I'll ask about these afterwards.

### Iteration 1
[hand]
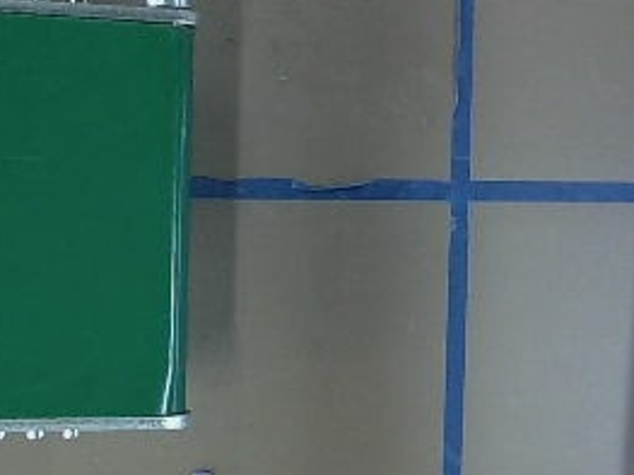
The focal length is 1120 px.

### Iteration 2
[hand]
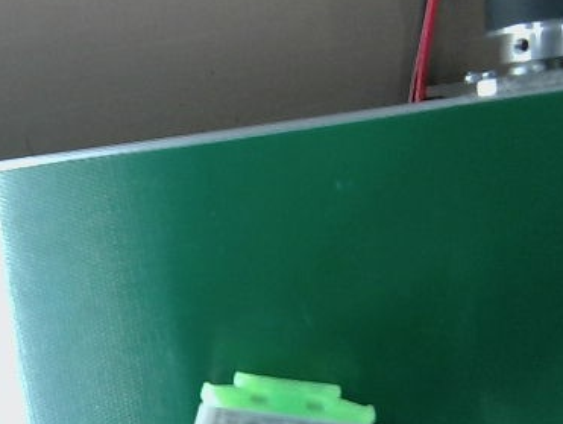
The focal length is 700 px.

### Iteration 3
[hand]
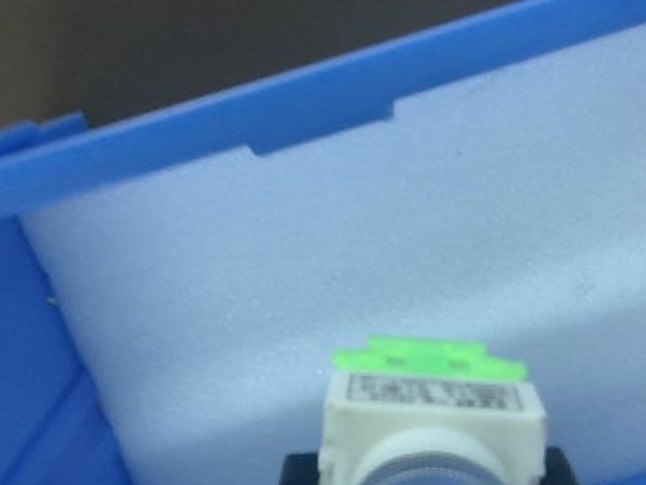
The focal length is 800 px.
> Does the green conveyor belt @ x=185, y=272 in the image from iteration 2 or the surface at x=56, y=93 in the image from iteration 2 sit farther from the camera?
the surface at x=56, y=93 in the image from iteration 2
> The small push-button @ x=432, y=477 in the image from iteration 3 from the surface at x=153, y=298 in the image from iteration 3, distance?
18.9 cm
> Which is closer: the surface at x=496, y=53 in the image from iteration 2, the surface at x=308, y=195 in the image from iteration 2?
the surface at x=308, y=195 in the image from iteration 2
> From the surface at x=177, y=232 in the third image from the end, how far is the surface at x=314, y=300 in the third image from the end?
11.1 cm
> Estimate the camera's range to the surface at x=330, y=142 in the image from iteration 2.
15.4 cm
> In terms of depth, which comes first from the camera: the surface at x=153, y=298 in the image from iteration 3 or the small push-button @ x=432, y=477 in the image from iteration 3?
the small push-button @ x=432, y=477 in the image from iteration 3
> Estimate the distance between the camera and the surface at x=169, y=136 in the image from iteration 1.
42.3 cm
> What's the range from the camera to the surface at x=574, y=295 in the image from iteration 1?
56.5 cm
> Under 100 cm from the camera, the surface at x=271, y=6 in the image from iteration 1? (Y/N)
Y
